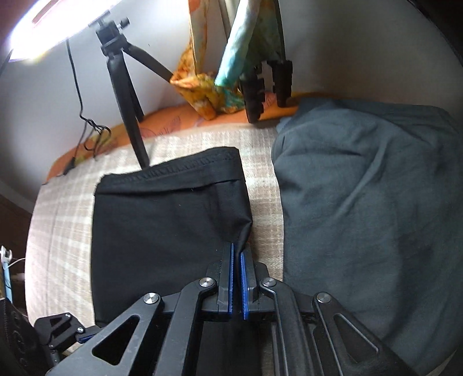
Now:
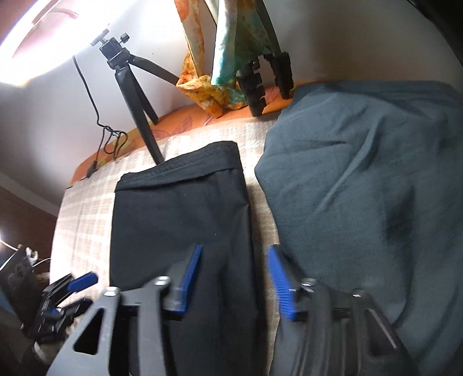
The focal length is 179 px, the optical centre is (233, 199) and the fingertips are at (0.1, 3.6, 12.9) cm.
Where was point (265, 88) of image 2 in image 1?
[265, 95]
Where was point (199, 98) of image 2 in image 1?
[193, 98]
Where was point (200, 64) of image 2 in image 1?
[200, 62]
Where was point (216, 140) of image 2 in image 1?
[214, 145]
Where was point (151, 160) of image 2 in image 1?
[135, 160]
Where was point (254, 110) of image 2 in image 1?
[252, 117]
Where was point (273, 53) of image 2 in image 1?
[281, 60]
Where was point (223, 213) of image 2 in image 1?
[222, 226]
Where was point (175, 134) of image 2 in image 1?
[162, 134]
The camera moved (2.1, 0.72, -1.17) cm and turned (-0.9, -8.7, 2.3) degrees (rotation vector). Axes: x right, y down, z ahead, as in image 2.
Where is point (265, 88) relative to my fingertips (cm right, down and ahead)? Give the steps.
Match in image 1: (265, 95)
Lens distortion: too large to triangulate
Depth by eye ≈ 23.7 cm
Right of the camera ≈ 5.1 cm
Down from the camera ≈ -17.3 cm
Offset = (right, down, depth) − fingertips = (5.1, -17.3, 23.7) − (0.1, 3.6, 12.9) = (5.0, -20.9, 10.8) cm
Would the fingertips close on that exact spot? no
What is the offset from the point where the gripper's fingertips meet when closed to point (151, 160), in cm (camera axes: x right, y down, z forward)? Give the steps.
Match in image 1: (135, 160)
Lens distortion: too large to triangulate
Depth by eye ≈ 25.1 cm
Right of the camera ≈ -12.6 cm
Down from the camera ≈ -6.1 cm
Offset = (right, down, depth) − fingertips = (-12.6, -6.1, 25.1) − (0.1, 3.6, 12.9) = (-12.7, -9.7, 12.2) cm
Would the fingertips close on that exact spot? no
